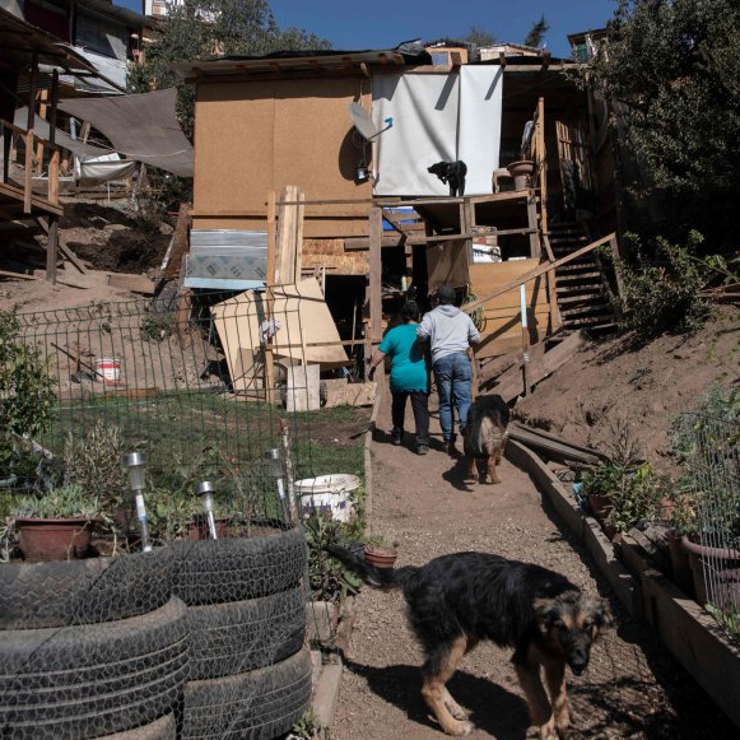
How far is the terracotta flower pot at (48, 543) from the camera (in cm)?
393.6
